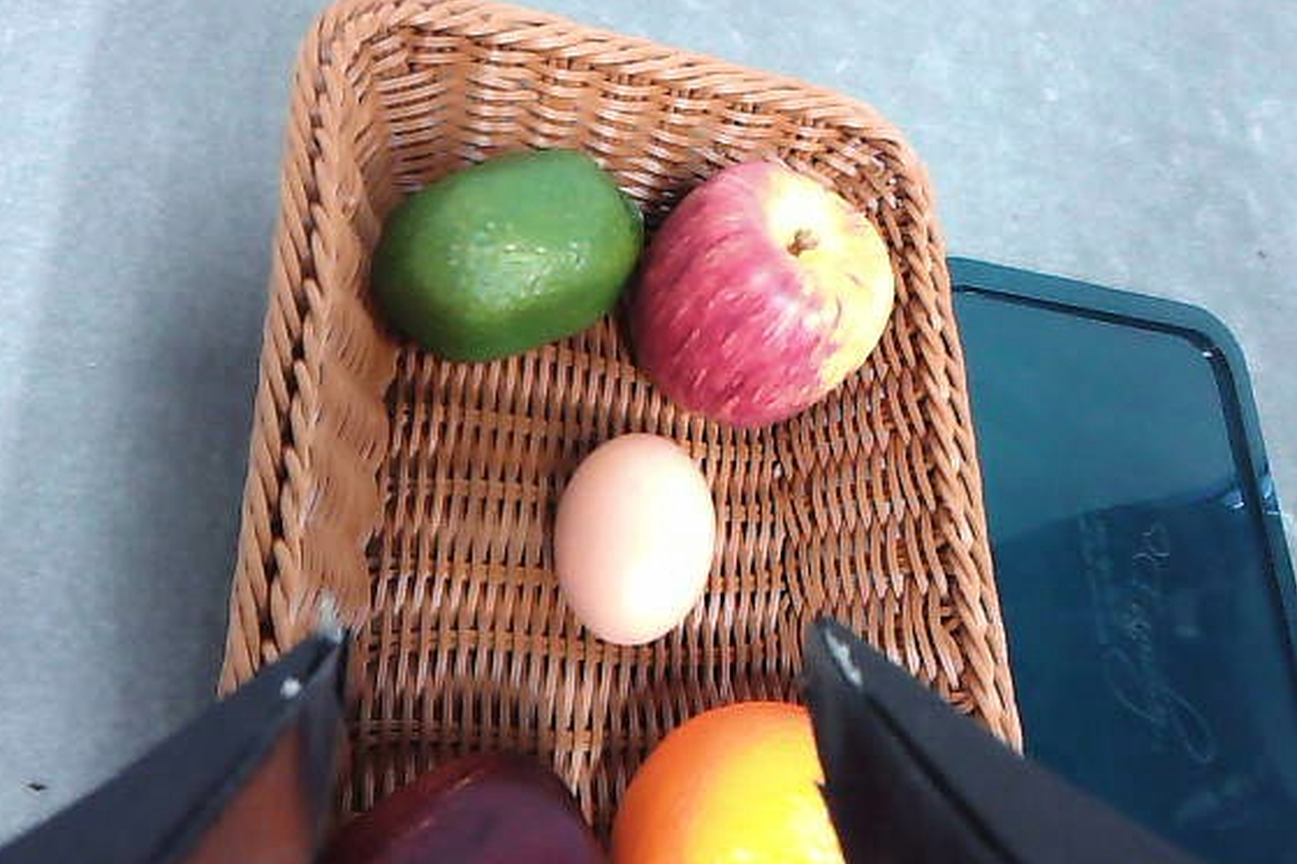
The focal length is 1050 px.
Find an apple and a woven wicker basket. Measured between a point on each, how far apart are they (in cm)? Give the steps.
Apple: at (760, 304), depth ≈ 28.0 cm
Woven wicker basket: at (406, 471), depth ≈ 29.9 cm
Offset across the image ≈ 10.8 cm
Depth offset = 29.9 − 28.0 = 1.9 cm
Total distance = √(offset across the image² + depth offset²) = √(10.8² + 1.9²) = 11.0 cm
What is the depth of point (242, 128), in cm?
33.5
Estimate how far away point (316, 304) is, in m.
0.251
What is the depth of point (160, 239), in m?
0.312
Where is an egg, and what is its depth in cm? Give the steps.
Position in the image: (638, 524)
Edge pixels: (619, 643), (649, 437)
Size in pixels = √((649 − 619)² + (643 − 437)²) = 208 px
Real size ≈ 5.7 cm
Depth = focal length × real size ÷ size in pixels = 1050 × 5.7 ÷ 208 = 28.8 cm
